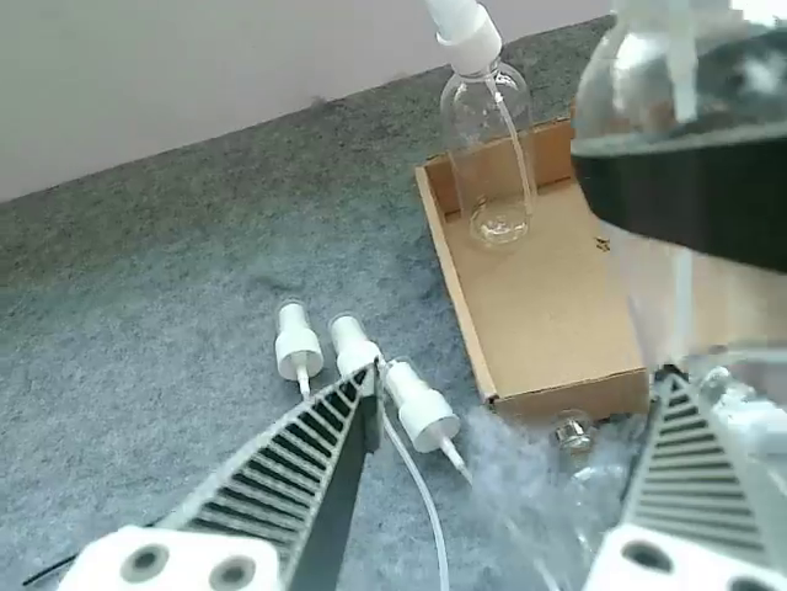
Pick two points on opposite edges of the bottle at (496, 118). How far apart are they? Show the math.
Real size ≈ 4.0 cm
Edges: (443, 125), (530, 115)
Apparent size = √((530 − 443)² + (125 − 115)²) = 88 px
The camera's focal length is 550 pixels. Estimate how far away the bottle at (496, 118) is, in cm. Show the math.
Depth = focal length × real size ÷ apparent size = 550 × 4.0 ÷ 88 = 25.0 cm
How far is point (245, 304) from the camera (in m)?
0.323
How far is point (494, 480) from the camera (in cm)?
22.2
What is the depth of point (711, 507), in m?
0.078
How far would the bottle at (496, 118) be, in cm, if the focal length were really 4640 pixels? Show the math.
Depth = focal length × real size ÷ apparent size = 4640 × 4.0 ÷ 88 = 210.9 cm
